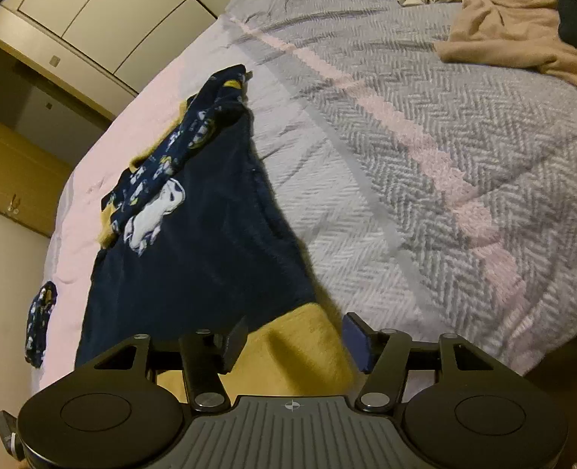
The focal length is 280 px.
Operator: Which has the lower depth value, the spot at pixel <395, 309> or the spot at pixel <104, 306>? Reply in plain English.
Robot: The nearer to the camera, of the spot at pixel <395, 309> and the spot at pixel <104, 306>, is the spot at pixel <395, 309>.
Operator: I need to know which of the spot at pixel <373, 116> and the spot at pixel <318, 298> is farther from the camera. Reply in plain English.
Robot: For the spot at pixel <373, 116> versus the spot at pixel <318, 298>, the deeper object is the spot at pixel <373, 116>.
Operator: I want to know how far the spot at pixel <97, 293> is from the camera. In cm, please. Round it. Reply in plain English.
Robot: From the look of it, the spot at pixel <97, 293> is 42 cm from the camera.
